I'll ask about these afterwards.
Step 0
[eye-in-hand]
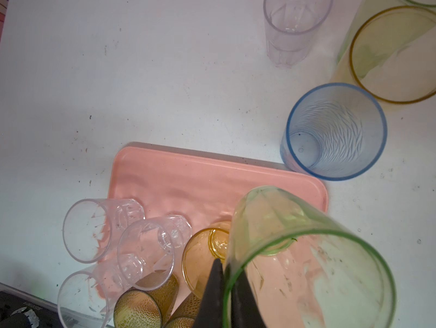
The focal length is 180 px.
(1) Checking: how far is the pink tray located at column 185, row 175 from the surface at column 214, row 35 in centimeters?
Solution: The estimated distance from the surface at column 214, row 35 to the pink tray located at column 185, row 175 is 25.3 cm.
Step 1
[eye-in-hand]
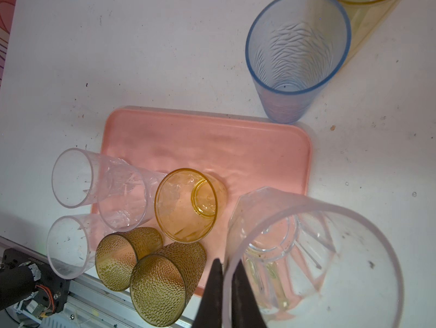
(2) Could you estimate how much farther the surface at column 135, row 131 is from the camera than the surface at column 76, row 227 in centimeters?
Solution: Relative to the camera, the surface at column 135, row 131 is deeper than the surface at column 76, row 227 by 7.6 cm.
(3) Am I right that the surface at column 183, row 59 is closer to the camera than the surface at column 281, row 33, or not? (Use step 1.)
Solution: no
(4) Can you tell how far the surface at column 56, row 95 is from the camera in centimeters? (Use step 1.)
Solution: From the lens, the surface at column 56, row 95 is about 44.3 cm away.
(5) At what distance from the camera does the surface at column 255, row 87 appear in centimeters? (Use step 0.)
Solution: The distance from the camera to the surface at column 255, row 87 comes out to 32.5 cm.
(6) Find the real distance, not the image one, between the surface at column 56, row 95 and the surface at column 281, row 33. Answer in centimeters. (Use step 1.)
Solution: The Euclidean distance from the surface at column 56, row 95 to the surface at column 281, row 33 measures 50.9 cm.
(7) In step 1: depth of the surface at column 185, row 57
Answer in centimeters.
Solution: The surface at column 185, row 57 is at a depth of 35.0 cm.
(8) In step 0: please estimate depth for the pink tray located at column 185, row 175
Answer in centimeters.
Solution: The camera depth at the pink tray located at column 185, row 175 is 33.8 cm.
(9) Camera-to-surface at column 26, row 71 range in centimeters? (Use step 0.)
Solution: The estimated depth of the surface at column 26, row 71 from the camera is 44.7 cm.
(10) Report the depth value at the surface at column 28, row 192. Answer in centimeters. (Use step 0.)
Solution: The camera depth at the surface at column 28, row 192 is 42.0 cm.
